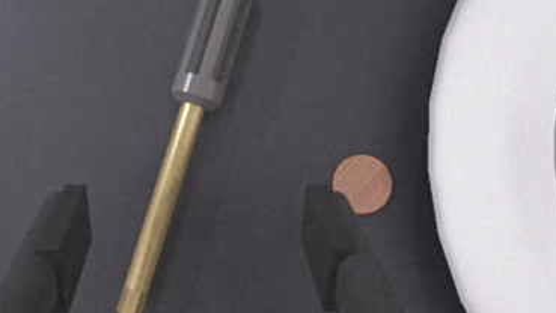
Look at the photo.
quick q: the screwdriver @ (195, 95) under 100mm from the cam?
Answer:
Nope.
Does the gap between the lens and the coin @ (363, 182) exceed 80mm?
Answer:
Yep.
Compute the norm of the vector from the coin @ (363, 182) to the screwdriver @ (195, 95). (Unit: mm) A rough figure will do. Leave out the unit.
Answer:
73
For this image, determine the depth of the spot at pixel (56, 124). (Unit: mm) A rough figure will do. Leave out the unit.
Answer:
189
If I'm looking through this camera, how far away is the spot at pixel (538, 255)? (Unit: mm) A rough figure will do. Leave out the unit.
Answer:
202
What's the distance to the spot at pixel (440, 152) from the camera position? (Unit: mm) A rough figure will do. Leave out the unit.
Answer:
186
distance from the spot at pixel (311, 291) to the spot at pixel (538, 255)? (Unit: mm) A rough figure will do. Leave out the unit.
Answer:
82
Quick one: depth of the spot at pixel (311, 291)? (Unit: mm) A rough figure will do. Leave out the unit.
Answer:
200
